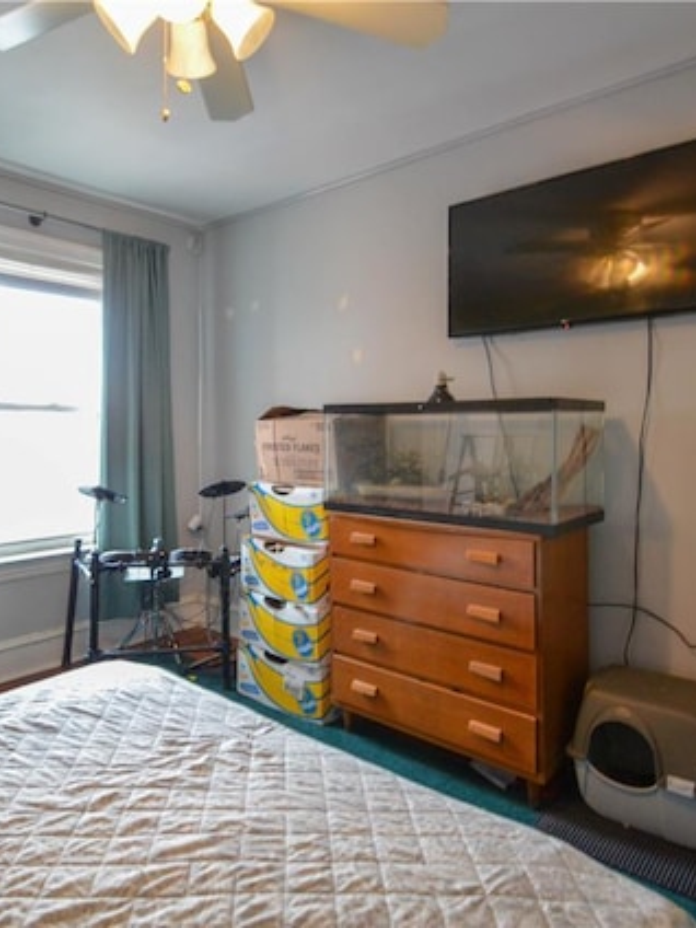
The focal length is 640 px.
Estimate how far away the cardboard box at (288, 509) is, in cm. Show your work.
Endpoints: (250, 512), (326, 512)
True size ≈ 33.9 cm
Apparent size = 326 - 250 = 76 px
Depth = focal length * true size / apparent size = 640 * 33.9 / 76 = 285.5 cm
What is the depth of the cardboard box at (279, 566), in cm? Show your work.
Endpoints: (241, 563), (326, 578)
True size ≈ 38.8 cm
Apparent size = sqrt((326 - 241)^2 + (578 - 563)^2) = 86 px
Depth = focal length * true size / apparent size = 640 * 38.8 / 86 = 288.7 cm
